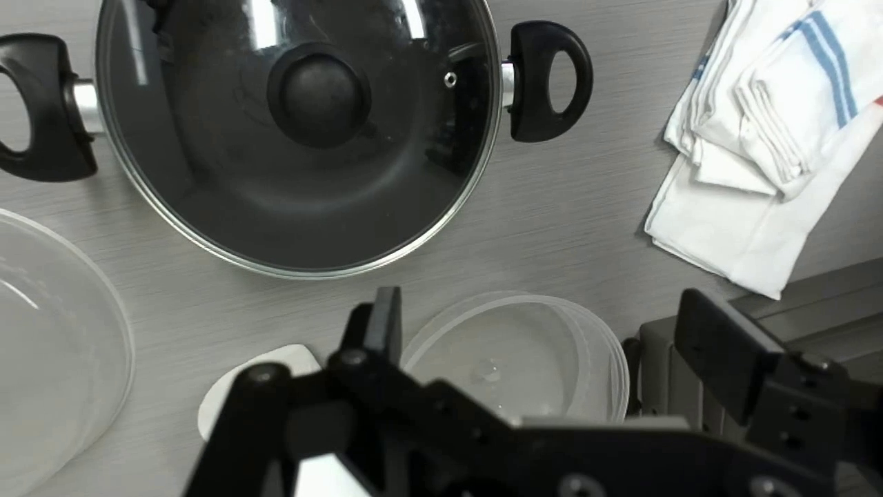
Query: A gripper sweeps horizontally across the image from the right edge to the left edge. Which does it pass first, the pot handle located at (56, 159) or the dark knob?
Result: The dark knob
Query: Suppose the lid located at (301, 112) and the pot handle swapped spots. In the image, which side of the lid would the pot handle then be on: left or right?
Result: Right
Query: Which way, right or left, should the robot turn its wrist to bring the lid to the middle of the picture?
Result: Left
